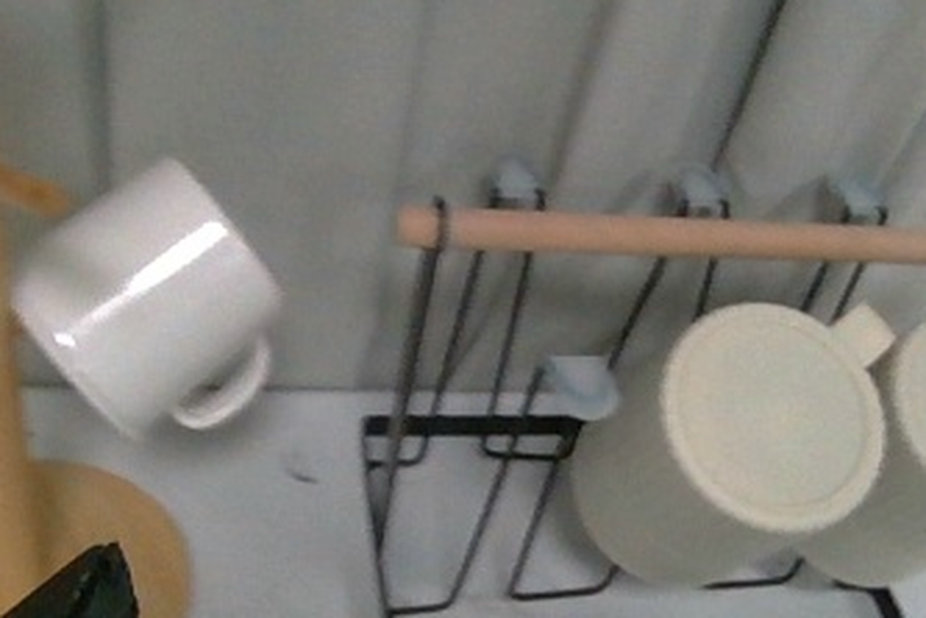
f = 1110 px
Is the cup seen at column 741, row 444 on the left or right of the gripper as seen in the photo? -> Right, as far as I can tell.
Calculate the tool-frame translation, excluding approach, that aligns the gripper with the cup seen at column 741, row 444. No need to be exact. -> Shift 7 centimeters right and 13 centimeters down.
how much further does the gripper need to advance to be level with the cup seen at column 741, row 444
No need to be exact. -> Roughly 19 centimeters.
